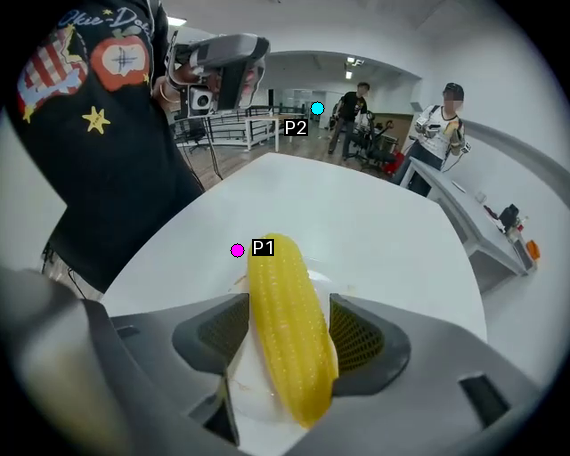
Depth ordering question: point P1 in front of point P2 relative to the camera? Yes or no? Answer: yes
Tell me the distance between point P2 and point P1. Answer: Estimated: 591.4 centimeters.
